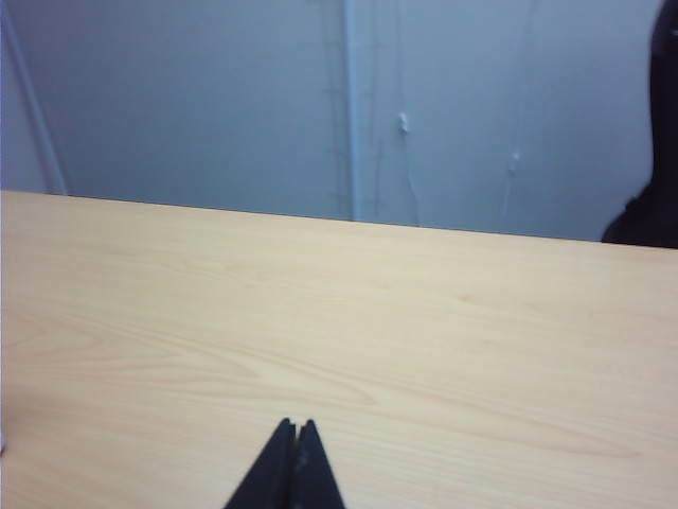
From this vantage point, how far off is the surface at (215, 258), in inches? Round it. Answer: 27 in
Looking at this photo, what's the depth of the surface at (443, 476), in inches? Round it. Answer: 13 in
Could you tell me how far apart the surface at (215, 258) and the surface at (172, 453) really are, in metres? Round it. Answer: 0.35 m
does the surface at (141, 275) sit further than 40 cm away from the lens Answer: yes
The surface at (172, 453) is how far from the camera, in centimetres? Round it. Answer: 37 cm
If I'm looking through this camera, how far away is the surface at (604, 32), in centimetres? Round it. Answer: 162 cm
